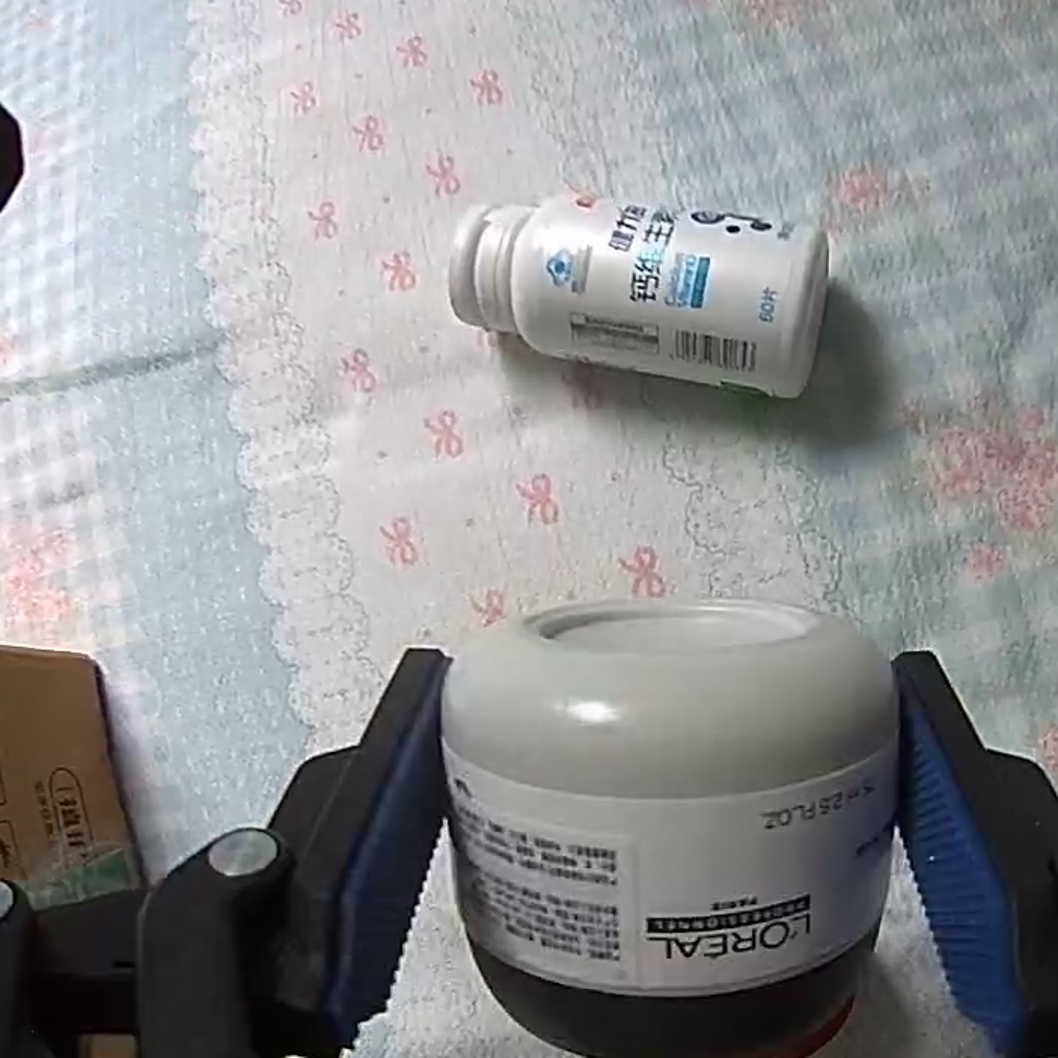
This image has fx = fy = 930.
Input: If objects were handed over in order from the top of the image to the bottom, which of the white lid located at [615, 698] or the white pill bottle located at [700, 297] would be handed over last?
Output: the white lid
Input: For a loop over y counting up from 0 in top-left-origin pixel coordinates, which is reached first, the white lid or the white pill bottle located at [700, 297]?
Output: the white pill bottle
